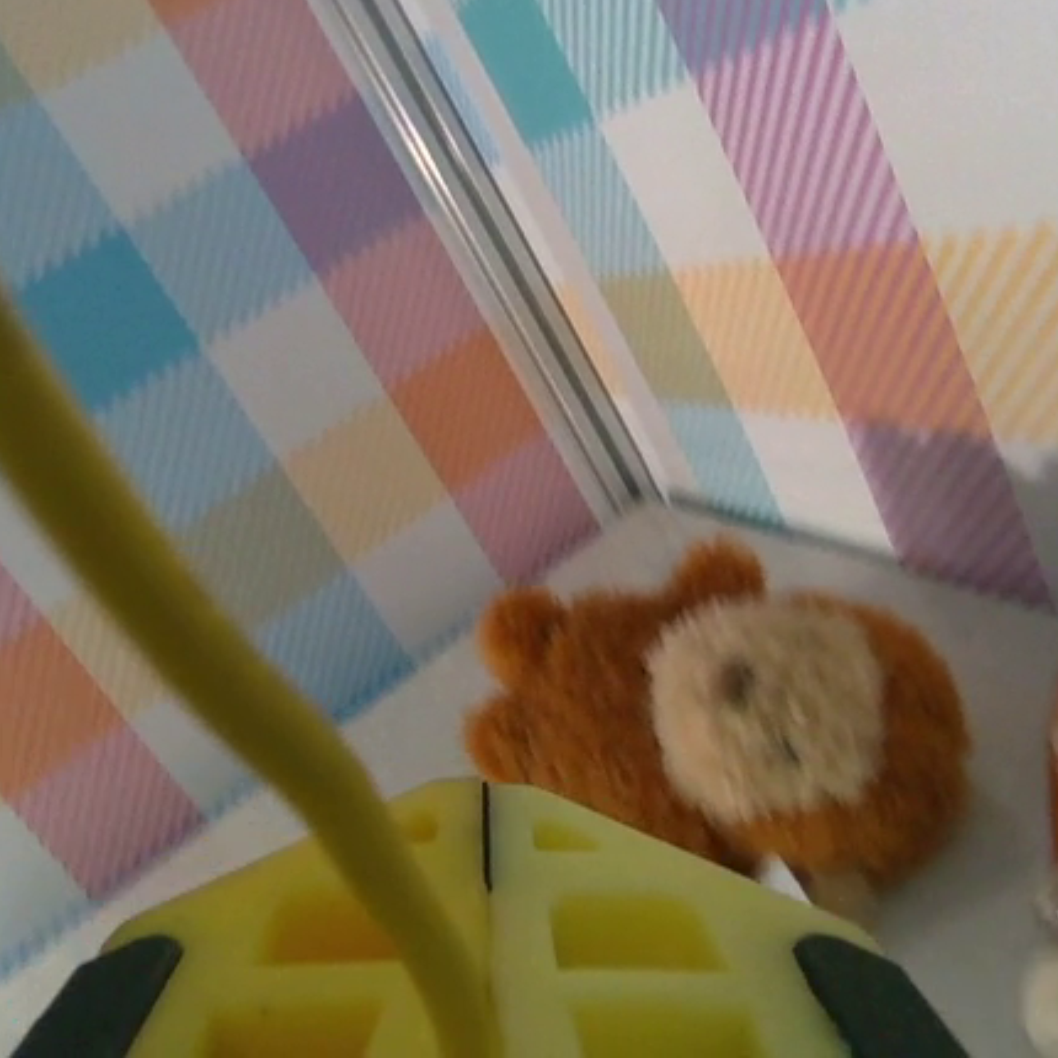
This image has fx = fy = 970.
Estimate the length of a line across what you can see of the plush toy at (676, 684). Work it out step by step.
Actual size ≈ 18.8 cm
Endpoints: (487, 614), (964, 792)
Apparent size = sqrt((964 - 487)^2 + (792 - 614)^2) = 509 px
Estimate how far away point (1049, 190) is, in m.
0.298
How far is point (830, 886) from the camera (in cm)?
31.3
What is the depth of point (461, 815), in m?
0.082
